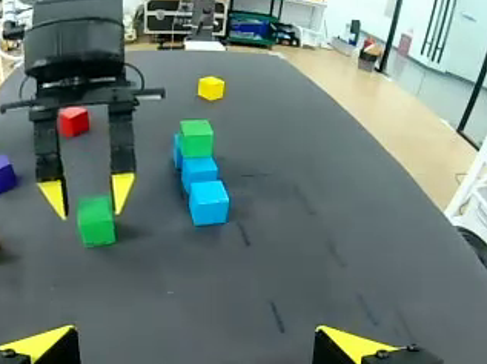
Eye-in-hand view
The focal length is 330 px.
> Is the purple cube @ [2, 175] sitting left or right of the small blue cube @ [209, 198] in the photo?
Left.
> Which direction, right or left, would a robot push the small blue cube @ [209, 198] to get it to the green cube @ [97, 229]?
Left.
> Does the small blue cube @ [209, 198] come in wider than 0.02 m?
Yes.
